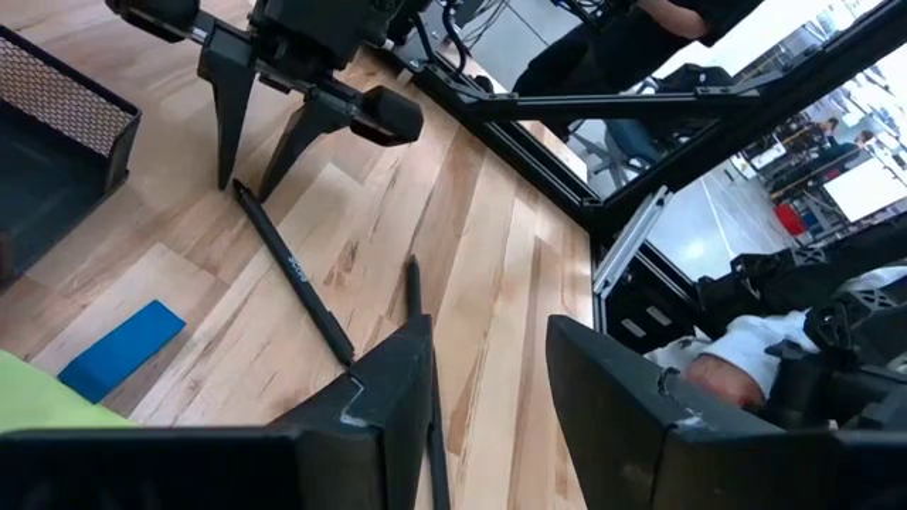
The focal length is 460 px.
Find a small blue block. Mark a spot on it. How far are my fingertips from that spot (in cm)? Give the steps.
Where the fingertips would meet: pixel (499, 339), depth ≈ 11.0 cm
Small blue block: pixel (102, 367), depth ≈ 19.9 cm
Forward = object depth - fingertip depth = 19.9 - 11.0 = 8.9 cm
Right of the fingertips ≈ -16.5 cm
Down from the fingertips ≈ 2.9 cm
Distance = sqrt(forward^2 + right^2 + down^2) = sqrt(8.9^2 + (-16.5)^2 + 2.9^2) = 19.0 cm
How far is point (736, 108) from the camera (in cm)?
47.1
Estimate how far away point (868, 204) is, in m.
3.338
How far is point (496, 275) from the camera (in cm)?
43.0
